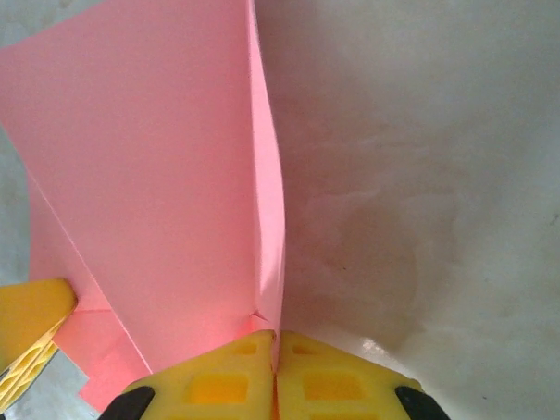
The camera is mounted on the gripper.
Q1. If you stretched a string from point 264,129 straight to point 130,30, how long would it be? Use meters. Tell me briefly.
A1. The segment joining point 264,129 and point 130,30 has a length of 0.050 m.

Q2. What is the distance between the camera and point 264,129? Use meters. Tell me briefly.
A2. In camera coordinates, point 264,129 has a depth of 0.096 m.

Q3. How far apart, point to point, are point 517,332 and point 490,97? Use meters. Tell me briefly.
A3. The straight-line distance between point 517,332 and point 490,97 is 0.049 m.

Q4. Please tell me the depth of point 490,97 as seen from the camera. Use meters. Tell me briefly.
A4. The distance between the lens and point 490,97 is 0.072 m.

